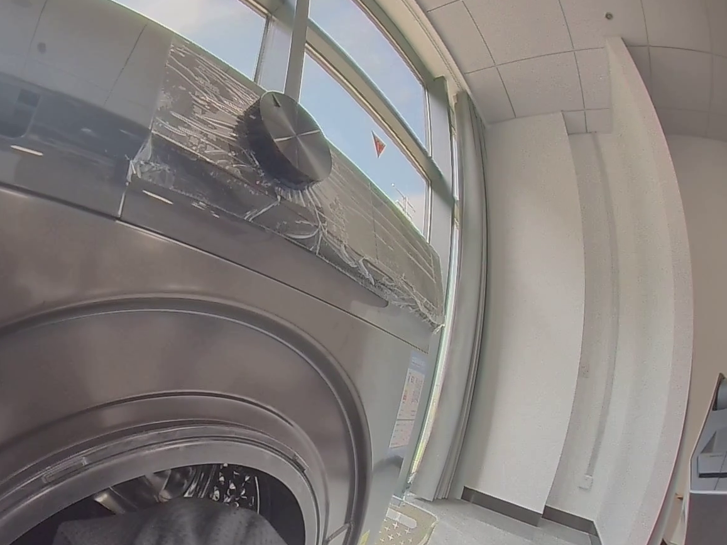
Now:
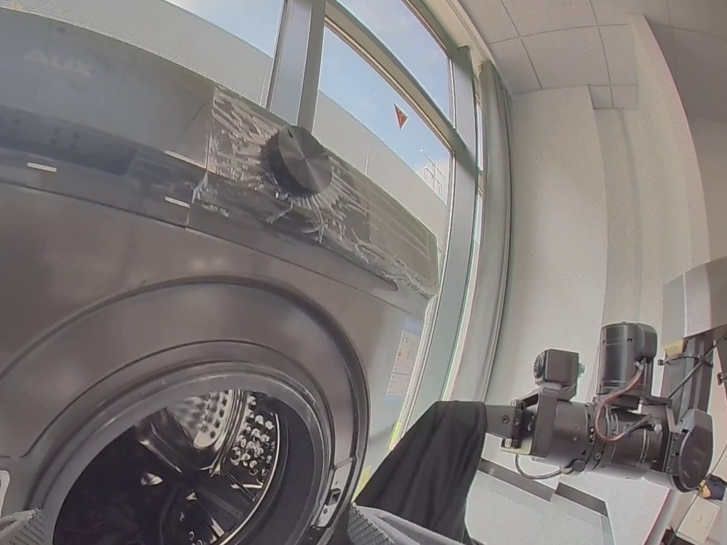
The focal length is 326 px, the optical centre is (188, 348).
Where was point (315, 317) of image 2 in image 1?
[308, 356]
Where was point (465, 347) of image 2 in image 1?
[445, 377]
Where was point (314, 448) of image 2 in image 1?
[304, 522]
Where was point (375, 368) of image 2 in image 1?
[377, 417]
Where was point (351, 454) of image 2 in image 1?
[347, 519]
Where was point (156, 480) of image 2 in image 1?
hidden
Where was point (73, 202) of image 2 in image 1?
out of view
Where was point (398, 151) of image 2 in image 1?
[376, 180]
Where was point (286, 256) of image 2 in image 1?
[271, 271]
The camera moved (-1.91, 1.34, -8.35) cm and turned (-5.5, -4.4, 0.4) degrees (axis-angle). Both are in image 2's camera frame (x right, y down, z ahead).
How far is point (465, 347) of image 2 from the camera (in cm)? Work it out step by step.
In image 1: (445, 377)
Lens distortion: too large to triangulate
Depth ≈ 161.5 cm
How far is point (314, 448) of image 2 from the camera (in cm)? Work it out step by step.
In image 1: (304, 522)
Lens distortion: too large to triangulate
Depth ≈ 33.6 cm
